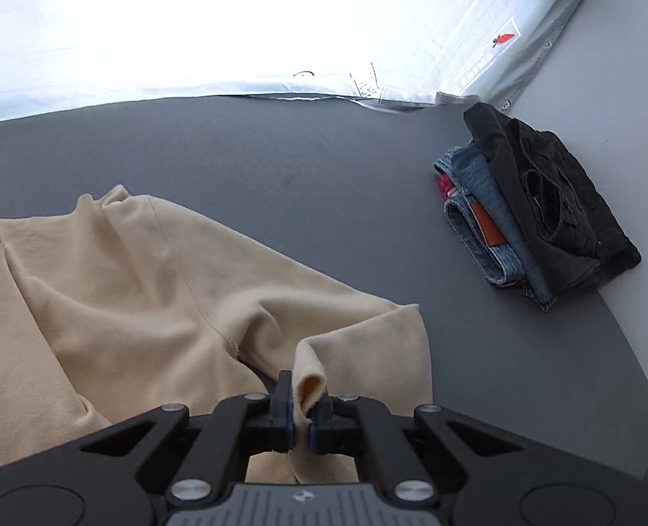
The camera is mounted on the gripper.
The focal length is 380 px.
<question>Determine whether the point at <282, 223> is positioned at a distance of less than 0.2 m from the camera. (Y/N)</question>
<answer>N.</answer>
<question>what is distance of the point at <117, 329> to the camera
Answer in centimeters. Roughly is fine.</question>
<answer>22 cm.</answer>
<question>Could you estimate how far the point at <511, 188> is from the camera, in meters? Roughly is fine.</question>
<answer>0.42 m.</answer>
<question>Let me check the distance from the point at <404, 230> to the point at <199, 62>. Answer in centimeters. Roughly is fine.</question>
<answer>31 cm.</answer>
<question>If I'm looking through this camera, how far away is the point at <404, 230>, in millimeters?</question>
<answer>434 mm.</answer>
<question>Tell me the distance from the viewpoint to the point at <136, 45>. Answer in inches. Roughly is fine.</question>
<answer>12 in.</answer>
